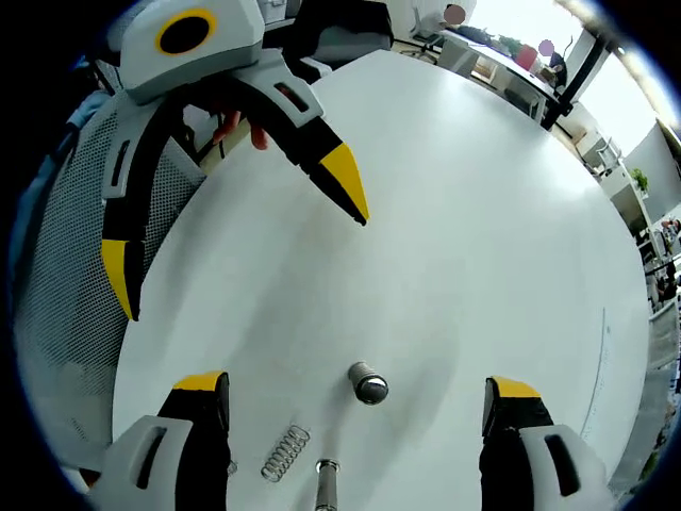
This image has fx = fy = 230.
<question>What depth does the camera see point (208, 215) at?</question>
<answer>Around 174 millimetres</answer>
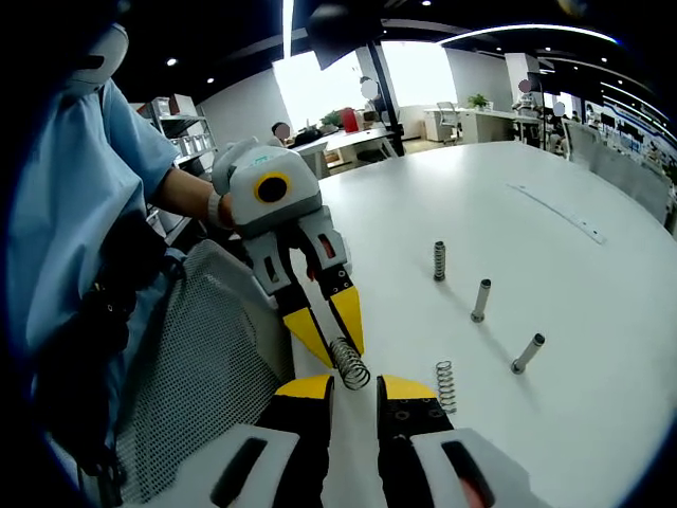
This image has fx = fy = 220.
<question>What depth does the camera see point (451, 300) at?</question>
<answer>Around 259 millimetres</answer>
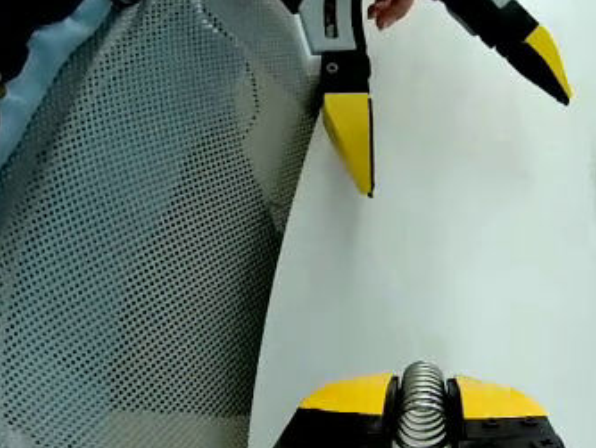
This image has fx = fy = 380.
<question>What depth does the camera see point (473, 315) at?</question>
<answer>Around 191 millimetres</answer>
